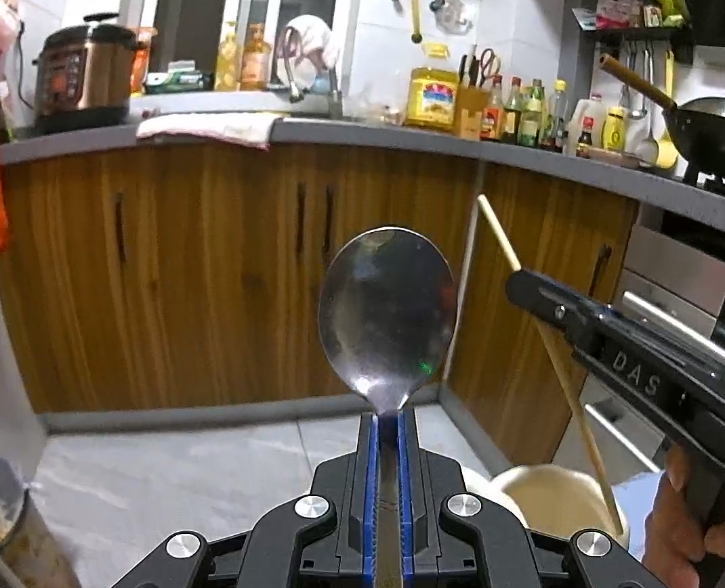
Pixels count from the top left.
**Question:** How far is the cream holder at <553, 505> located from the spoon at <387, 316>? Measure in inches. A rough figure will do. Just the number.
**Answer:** 6

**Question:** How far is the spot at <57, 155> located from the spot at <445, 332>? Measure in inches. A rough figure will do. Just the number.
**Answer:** 36

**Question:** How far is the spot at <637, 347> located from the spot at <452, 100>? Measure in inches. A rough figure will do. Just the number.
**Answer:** 52

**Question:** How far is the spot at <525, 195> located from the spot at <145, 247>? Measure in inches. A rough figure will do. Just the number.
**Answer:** 32

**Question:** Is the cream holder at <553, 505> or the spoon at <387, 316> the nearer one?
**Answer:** spoon

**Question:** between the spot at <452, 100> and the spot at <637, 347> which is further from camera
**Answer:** spot at <452, 100>

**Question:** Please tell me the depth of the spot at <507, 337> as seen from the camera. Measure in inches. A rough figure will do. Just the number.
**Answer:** 36

